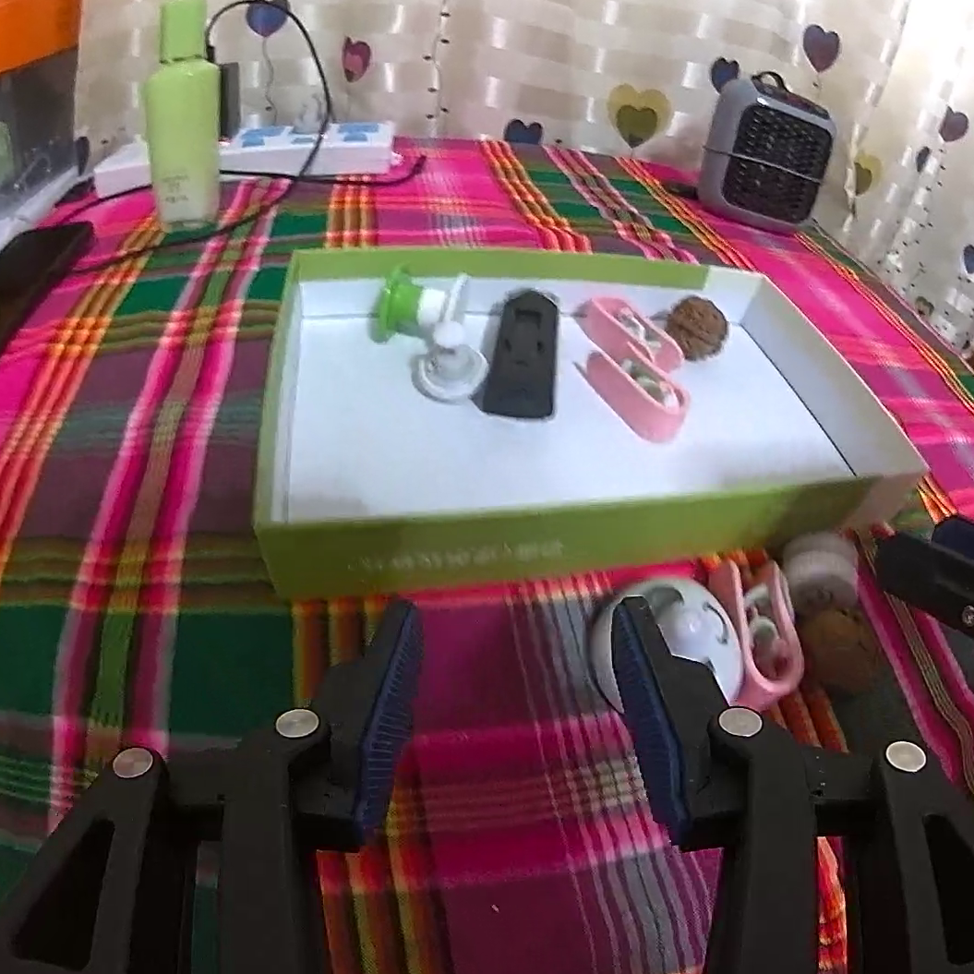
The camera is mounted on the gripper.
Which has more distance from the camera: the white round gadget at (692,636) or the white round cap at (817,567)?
the white round cap
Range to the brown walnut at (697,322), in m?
0.248 m
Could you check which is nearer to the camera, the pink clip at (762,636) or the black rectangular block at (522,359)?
the pink clip
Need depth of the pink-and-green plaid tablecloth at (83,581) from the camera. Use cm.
13.8 cm
